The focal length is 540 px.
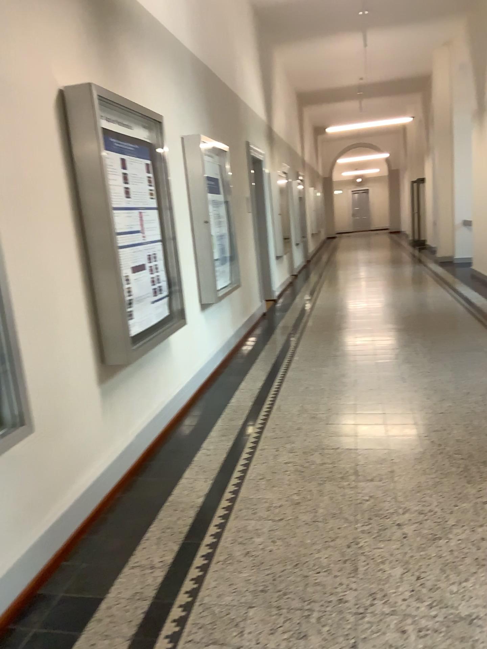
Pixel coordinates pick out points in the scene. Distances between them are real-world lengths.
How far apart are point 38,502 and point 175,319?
6.38 feet

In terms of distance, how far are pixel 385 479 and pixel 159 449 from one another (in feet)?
4.87

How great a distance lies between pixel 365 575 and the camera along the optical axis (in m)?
2.19

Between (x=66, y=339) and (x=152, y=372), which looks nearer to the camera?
(x=66, y=339)

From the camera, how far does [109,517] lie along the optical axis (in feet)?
9.20

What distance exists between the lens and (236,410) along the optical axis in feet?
13.6

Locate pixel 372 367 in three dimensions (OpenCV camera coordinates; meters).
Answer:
(1.16, 0.41, 4.90)

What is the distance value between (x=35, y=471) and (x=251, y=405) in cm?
209

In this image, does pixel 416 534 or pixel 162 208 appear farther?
pixel 162 208

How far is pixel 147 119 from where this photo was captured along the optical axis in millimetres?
3654

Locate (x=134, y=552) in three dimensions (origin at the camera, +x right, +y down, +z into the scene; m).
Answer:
(-0.50, 1.05, 2.48)

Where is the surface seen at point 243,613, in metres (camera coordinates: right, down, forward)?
(0.00, 1.10, 2.04)

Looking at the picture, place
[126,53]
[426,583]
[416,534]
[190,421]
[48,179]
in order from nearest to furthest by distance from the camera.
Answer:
1. [426,583]
2. [416,534]
3. [48,179]
4. [126,53]
5. [190,421]

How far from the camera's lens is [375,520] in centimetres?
258

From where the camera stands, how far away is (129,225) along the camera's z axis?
3.33 meters

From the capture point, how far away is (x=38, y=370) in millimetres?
2434

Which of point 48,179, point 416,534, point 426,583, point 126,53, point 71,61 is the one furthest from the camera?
point 126,53

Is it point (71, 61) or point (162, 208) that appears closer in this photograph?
point (71, 61)

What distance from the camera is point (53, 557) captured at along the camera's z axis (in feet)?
7.97

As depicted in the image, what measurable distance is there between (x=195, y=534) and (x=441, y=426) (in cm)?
184

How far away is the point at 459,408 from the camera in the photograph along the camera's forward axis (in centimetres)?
380

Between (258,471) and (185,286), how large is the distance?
5.88ft

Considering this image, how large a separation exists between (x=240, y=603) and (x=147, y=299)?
202 centimetres
